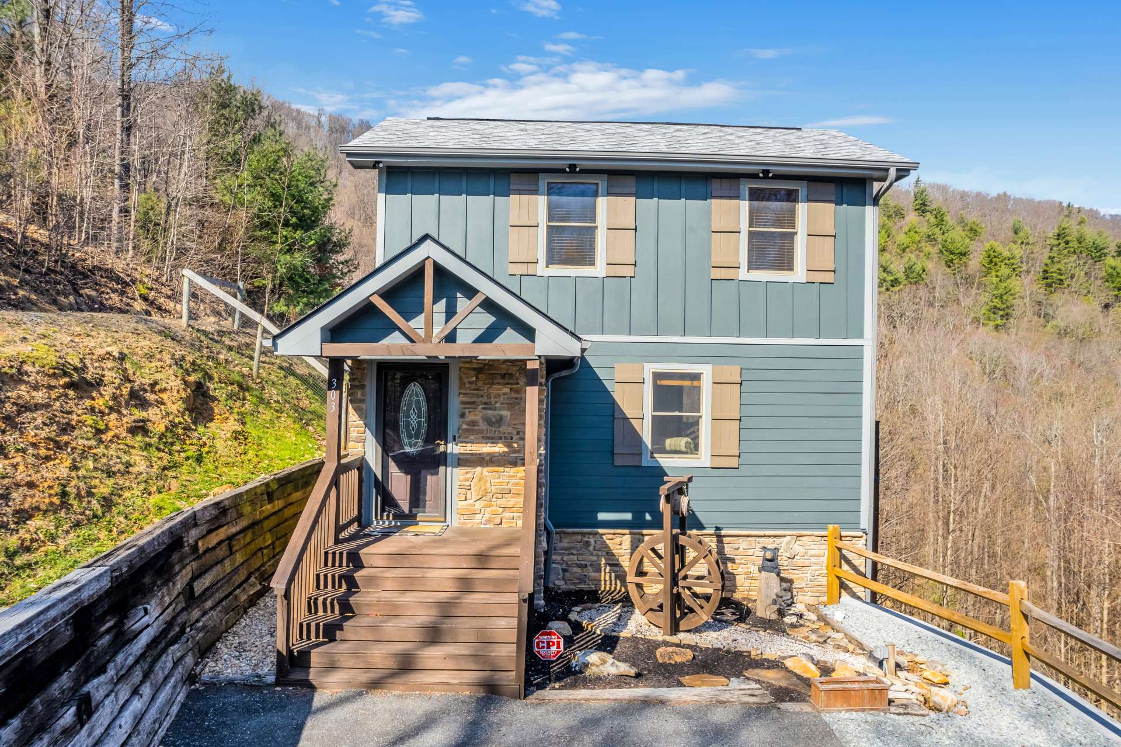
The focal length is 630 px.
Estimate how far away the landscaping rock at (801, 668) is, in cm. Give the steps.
Edges: (787, 658), (819, 676)
Physical size ≈ 36.6 cm
Apparent size = sqrt((819 - 787)^2 + (676 - 658)^2) = 37 px
Distance from the camera = focal length * physical size / apparent size = 630 * 36.6 / 37 = 623.2 cm
